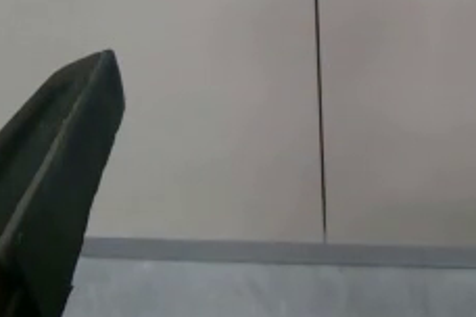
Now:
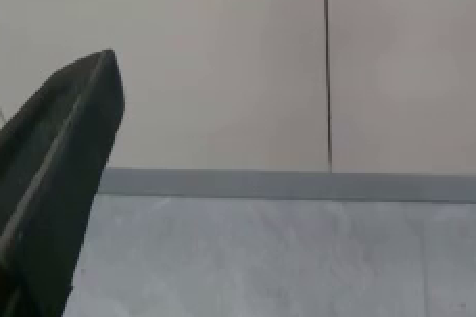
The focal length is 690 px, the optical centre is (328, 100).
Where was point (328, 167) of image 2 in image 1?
[322, 237]
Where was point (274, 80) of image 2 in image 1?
[261, 150]
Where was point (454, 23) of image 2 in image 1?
[465, 91]
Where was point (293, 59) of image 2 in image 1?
[282, 128]
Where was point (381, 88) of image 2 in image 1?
[381, 158]
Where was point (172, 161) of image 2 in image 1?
[148, 233]
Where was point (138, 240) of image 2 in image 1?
[113, 314]
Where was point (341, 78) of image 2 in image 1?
[336, 148]
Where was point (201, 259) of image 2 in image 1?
out of view
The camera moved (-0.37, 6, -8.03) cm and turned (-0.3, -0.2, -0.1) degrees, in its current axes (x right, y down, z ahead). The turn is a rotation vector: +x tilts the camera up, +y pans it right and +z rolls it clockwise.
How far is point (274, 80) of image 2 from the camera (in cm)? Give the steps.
Match in image 1: (261, 150)
Lens distortion: small
Without the rotation = (261, 150) rotated by (0.3, 0.2, 0.1) degrees = (263, 146)
Shift in y = 146 - 80 = 66 px
Pixels from centre = 146 - 100 = 46 px
Depth = (focal length × move down - pixels from centre × move ahead) / shift = (690 × 6 - 46 × (-8.03)) / 66 = (4140 - (-369.38)) / 66 = 4509.38 / 66 = 68.3 cm
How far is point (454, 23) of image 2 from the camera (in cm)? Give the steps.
Match in image 1: (465, 91)
Lens distortion: small
Without the rotation = (465, 91) rotated by (0.3, 0.2, 0.1) degrees = (468, 88)
Shift in y = 88 - 23 = 65 px
Pixels from centre = 88 - 100 = -12 px
Depth = (focal length × move down - pixels from centre × move ahead) / shift = (690 × 6 - (-12) × (-8.03)) / 65 = (4140 - 96.36) / 65 = 4043.64 / 65 = 62.2 cm
